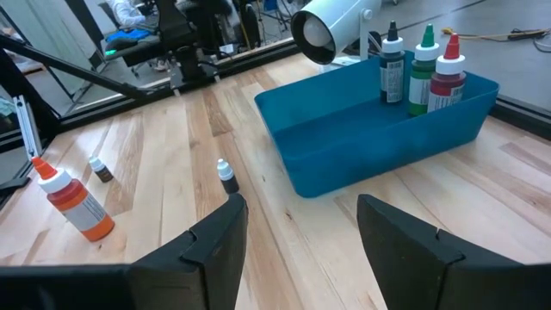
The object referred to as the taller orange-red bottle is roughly 0.117 m long.
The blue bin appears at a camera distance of 0.286 m.
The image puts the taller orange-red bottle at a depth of 0.308 m.
